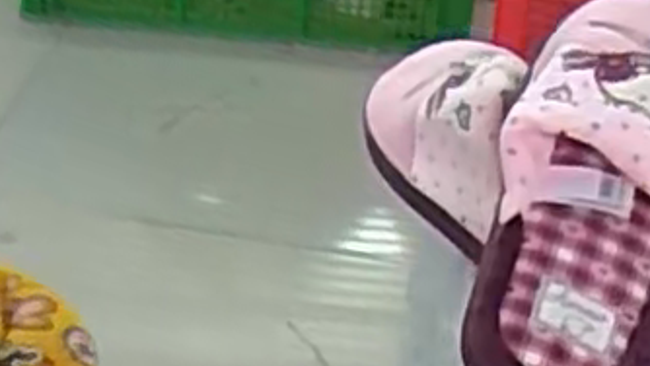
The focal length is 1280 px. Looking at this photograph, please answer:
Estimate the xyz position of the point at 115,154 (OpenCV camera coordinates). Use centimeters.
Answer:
(-25.8, -3.5, 157.6)

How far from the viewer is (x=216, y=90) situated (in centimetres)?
157.3

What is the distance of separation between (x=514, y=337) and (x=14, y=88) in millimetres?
1385

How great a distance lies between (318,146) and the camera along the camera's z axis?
58.03 inches

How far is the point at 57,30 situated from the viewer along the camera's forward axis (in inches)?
67.92

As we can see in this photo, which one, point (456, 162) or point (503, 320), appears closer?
point (503, 320)

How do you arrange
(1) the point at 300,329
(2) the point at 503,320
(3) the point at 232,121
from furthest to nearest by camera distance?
(3) the point at 232,121, (1) the point at 300,329, (2) the point at 503,320

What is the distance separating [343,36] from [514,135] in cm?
116.9

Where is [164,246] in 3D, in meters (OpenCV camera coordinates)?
(-0.183, 0.072, 1.458)

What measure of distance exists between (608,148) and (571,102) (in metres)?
0.025

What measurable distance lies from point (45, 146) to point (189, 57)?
229 millimetres

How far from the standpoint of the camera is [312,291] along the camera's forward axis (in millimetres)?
1372

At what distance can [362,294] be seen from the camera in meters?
1.345

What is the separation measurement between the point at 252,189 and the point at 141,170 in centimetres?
15.6

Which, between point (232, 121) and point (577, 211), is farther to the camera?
point (232, 121)

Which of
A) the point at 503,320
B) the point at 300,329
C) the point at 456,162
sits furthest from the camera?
the point at 300,329

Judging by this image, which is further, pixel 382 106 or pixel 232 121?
pixel 232 121

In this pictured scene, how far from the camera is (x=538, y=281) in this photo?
51.9cm

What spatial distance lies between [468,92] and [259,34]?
1119mm

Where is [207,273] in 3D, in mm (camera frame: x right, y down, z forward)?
(-132, 101, 1432)

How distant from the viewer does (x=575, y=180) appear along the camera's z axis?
0.546 m

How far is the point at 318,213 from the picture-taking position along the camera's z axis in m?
1.416

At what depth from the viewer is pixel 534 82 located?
1.805ft
